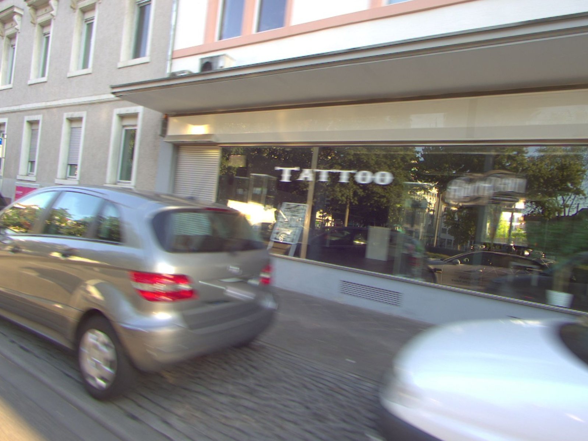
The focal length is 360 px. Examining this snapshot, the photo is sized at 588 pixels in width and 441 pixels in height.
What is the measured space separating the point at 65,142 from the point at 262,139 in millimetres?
8595

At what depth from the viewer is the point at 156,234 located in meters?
2.84

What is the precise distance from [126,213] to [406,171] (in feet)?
34.1

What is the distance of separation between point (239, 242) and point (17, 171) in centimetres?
1486

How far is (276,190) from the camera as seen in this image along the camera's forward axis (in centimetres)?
1328

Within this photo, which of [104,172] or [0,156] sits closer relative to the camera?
[104,172]

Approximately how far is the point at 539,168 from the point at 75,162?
14172 mm

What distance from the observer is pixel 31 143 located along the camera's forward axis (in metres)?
14.1

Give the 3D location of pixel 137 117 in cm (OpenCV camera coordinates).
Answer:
(-451, -286, 1062)

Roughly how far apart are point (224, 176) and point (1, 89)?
1161cm

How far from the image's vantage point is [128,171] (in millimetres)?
11277

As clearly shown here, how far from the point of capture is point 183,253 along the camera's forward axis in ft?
9.31

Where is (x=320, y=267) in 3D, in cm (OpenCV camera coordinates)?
(50, 86, 683)

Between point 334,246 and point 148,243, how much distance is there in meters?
10.6

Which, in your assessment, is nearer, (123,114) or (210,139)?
(210,139)

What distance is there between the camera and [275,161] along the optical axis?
1313 cm

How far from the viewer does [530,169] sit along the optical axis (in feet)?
33.1

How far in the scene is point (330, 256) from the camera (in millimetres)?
9258

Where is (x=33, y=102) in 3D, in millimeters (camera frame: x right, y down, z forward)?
(-9724, -4213, 13868)

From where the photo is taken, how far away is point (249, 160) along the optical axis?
9984mm

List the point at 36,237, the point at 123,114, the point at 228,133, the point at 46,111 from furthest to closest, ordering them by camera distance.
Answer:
the point at 46,111 → the point at 123,114 → the point at 228,133 → the point at 36,237

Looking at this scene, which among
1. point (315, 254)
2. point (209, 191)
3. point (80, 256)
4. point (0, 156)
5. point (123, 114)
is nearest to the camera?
point (80, 256)

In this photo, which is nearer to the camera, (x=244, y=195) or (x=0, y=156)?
(x=244, y=195)
